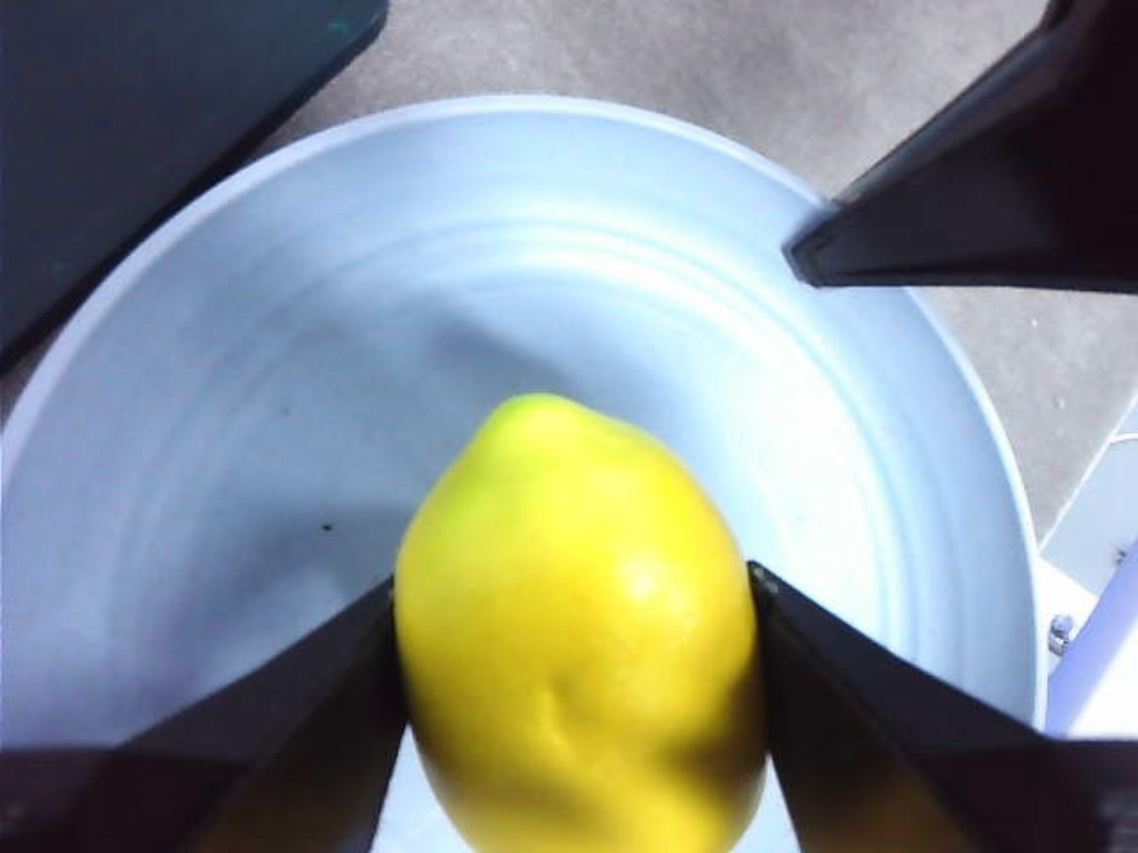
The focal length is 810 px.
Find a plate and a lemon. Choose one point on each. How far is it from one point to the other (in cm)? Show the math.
Plate: pixel (269, 411), depth ≈ 19.5 cm
Lemon: pixel (577, 640), depth ≈ 9.8 cm
Offset in the image plane ≈ 8.0 cm
Depth offset = 19.5 - 9.8 = 9.7 cm
Straight-line distance = √(offset in the image plane² + depth offset²) = √(8.0² + 9.7²) = 12.6 cm
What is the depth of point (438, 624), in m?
0.10
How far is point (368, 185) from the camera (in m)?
0.18
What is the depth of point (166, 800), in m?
0.06
